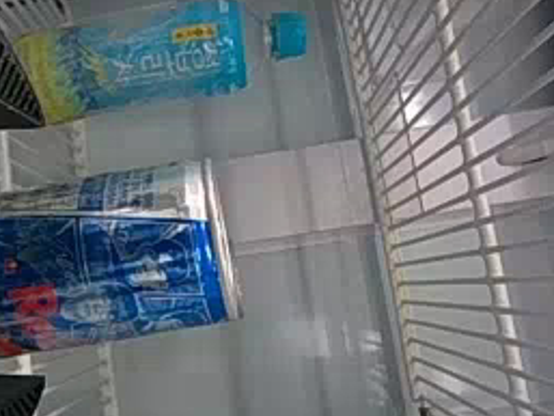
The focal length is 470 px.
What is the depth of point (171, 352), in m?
0.46
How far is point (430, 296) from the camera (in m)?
0.44
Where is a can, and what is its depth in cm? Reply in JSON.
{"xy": [52, 268], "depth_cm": 12.9}
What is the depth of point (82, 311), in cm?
13.3
